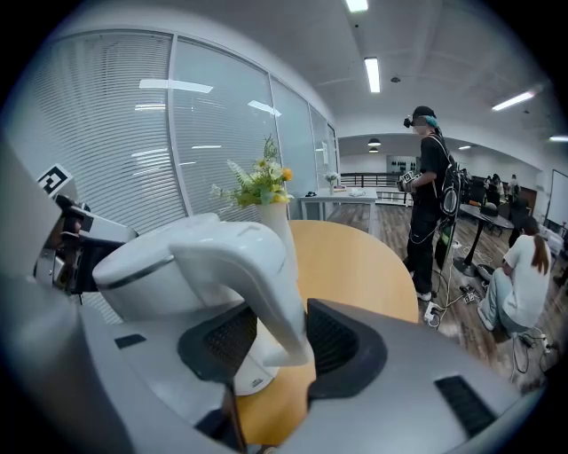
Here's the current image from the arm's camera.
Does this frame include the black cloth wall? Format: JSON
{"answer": false}
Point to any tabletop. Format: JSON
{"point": [355, 257]}
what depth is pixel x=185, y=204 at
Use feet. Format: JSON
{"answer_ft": 2.3}
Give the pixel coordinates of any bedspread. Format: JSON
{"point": null}
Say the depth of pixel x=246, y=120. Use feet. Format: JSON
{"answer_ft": 3.1}
